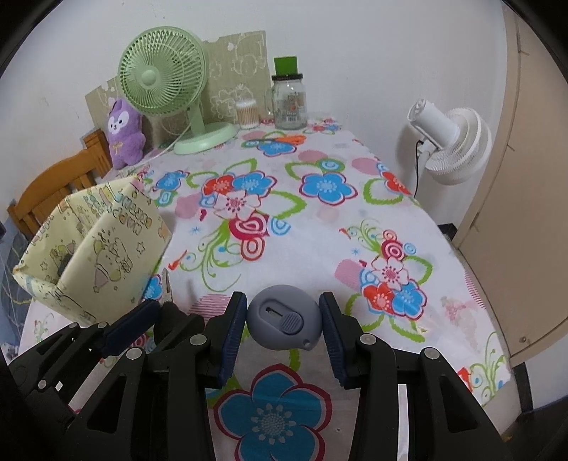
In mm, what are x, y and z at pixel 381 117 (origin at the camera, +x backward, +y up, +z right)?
(-594, 421, 334)

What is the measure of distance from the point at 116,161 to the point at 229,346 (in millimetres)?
666

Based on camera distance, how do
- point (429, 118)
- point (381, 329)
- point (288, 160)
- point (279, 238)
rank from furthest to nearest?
1. point (429, 118)
2. point (288, 160)
3. point (279, 238)
4. point (381, 329)

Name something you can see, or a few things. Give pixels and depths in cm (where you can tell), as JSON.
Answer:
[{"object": "slider", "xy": [282, 323], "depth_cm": 10.7}, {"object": "key", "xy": [167, 301]}]

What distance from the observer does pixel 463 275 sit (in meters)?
0.18

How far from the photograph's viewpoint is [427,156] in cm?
53.6

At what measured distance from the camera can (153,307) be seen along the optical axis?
130 mm

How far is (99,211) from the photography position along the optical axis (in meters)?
0.22

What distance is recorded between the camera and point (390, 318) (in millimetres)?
165

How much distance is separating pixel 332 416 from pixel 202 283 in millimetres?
171

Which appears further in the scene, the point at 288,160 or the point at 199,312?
the point at 288,160

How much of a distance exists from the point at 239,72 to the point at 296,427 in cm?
70.8

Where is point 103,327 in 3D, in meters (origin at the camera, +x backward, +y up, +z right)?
(-0.095, -0.053, -0.113)

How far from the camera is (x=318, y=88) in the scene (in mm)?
520

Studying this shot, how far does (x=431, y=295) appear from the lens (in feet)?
0.57

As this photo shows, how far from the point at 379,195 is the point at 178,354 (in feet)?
0.97

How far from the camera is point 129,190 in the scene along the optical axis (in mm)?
179

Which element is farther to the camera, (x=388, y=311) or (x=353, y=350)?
(x=388, y=311)
